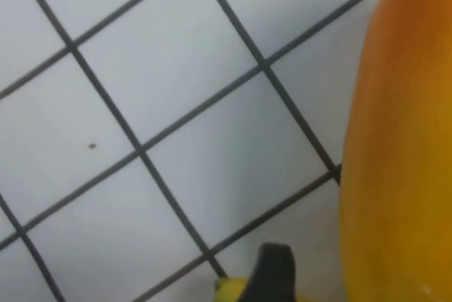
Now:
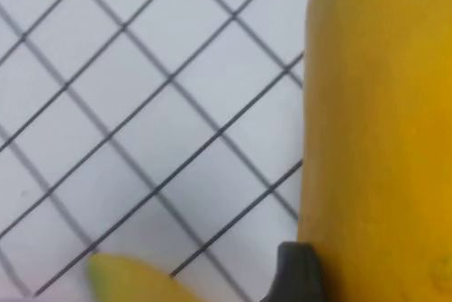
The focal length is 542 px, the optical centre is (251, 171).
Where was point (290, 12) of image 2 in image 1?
out of view
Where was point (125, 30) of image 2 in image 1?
out of view
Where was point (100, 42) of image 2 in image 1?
out of view
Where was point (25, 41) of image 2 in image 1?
out of view
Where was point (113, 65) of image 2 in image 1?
out of view
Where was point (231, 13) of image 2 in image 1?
out of view
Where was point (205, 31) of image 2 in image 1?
out of view
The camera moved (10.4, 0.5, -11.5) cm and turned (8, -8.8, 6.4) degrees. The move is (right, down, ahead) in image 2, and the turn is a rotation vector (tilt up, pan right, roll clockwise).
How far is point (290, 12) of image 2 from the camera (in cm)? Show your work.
Match in image 1: out of view, so can't triangulate
Estimated depth ~ 26.3 cm
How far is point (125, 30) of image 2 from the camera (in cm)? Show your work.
Match in image 1: out of view, so can't triangulate
Estimated depth ~ 28.7 cm
